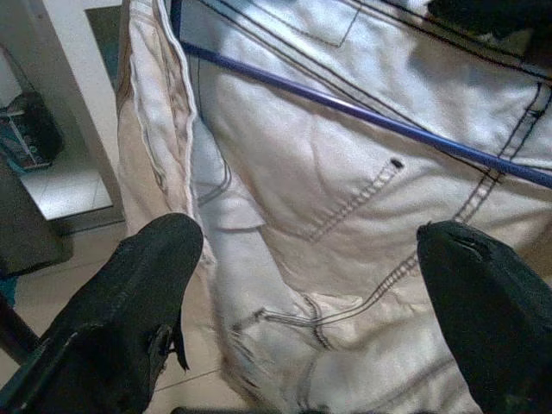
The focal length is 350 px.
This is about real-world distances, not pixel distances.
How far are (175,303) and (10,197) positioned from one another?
107.9 cm

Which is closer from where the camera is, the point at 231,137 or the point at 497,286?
the point at 497,286

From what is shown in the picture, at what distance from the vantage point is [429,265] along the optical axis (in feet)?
0.32

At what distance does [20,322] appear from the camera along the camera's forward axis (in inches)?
10.40

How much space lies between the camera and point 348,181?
280 millimetres

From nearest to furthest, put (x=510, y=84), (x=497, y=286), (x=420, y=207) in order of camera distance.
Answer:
(x=497, y=286) → (x=510, y=84) → (x=420, y=207)

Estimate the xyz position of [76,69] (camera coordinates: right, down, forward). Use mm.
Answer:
(-393, -265, 667)

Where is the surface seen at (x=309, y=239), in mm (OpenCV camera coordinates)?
(27, 31, 334)

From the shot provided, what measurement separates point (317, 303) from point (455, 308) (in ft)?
0.92

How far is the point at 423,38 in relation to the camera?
0.731 ft

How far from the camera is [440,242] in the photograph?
0.09m

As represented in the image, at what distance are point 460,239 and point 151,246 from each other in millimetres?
73

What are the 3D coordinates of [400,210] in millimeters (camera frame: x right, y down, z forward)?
(95, 2, 278)

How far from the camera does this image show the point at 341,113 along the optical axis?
26.4cm

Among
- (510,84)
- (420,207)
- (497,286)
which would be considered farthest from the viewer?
(420,207)

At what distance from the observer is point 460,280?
0.08 m

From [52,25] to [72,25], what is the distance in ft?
0.13

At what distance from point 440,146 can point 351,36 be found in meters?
0.10

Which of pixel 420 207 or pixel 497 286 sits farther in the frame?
pixel 420 207

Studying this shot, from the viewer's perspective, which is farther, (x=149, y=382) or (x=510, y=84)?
(x=510, y=84)

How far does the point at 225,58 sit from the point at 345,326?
260 millimetres

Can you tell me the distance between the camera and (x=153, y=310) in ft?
0.24

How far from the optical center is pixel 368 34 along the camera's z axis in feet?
0.76
